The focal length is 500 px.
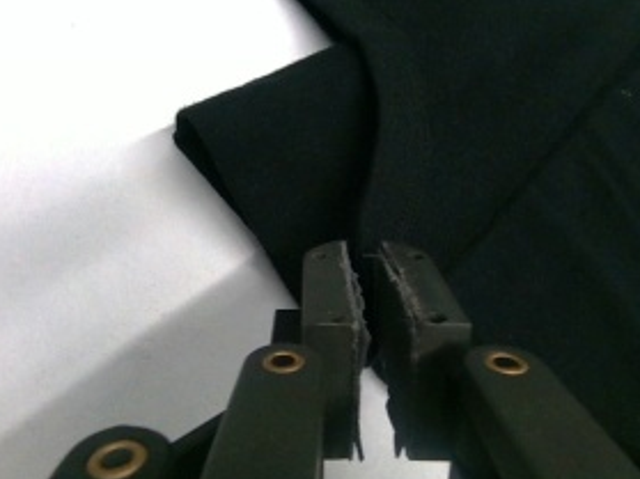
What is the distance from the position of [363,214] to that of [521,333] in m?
0.059

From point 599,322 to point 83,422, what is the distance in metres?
0.151

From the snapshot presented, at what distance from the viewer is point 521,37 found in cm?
19.5

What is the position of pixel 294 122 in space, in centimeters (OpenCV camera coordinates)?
(-0.7, -3.2, 14.0)

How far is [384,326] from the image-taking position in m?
0.091

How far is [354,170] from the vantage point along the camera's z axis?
142 mm

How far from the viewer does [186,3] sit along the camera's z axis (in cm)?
16.8

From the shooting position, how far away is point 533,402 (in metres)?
0.060

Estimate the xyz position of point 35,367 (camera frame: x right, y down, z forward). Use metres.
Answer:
(-0.063, 0.028, 0.108)

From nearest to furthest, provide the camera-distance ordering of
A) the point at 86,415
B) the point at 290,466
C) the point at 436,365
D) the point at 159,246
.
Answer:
the point at 290,466 → the point at 436,365 → the point at 86,415 → the point at 159,246

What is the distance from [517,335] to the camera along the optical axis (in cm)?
14.1

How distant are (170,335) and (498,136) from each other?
4.92 inches

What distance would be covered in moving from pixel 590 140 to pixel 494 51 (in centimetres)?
5.5

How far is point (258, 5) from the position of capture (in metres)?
0.178

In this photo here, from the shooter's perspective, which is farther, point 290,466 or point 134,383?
point 134,383

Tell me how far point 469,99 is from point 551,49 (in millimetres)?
55

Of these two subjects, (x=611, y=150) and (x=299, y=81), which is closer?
(x=299, y=81)

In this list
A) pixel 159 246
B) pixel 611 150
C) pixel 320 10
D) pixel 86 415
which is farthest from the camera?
pixel 611 150

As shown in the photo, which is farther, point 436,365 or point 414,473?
point 414,473

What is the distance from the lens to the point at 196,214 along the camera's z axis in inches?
5.34

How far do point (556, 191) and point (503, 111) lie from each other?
0.035 meters

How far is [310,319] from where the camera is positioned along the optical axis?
0.255 ft

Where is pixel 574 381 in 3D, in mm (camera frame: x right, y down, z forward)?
(73, 41, 141)
